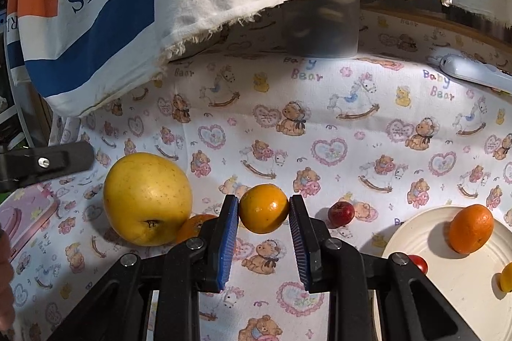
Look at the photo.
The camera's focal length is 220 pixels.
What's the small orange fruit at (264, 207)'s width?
0.03 m
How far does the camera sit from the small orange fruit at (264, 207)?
0.11 m
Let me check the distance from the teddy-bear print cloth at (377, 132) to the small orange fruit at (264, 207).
0.14 m
